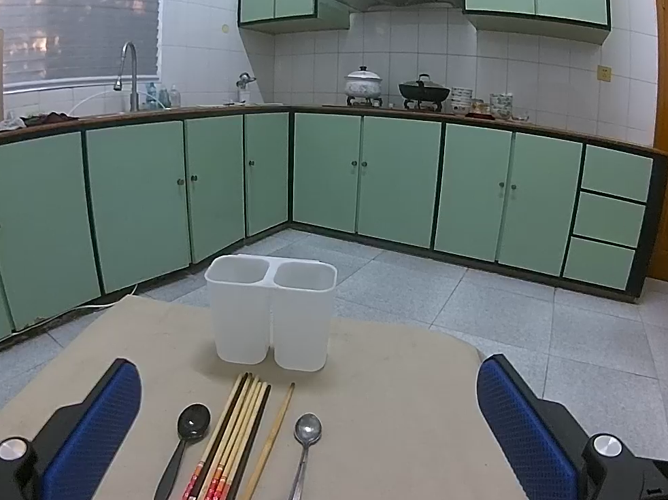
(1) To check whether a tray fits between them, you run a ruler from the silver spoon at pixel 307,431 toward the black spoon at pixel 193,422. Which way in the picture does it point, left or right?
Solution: left
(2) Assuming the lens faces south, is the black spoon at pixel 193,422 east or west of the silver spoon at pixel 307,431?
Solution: east
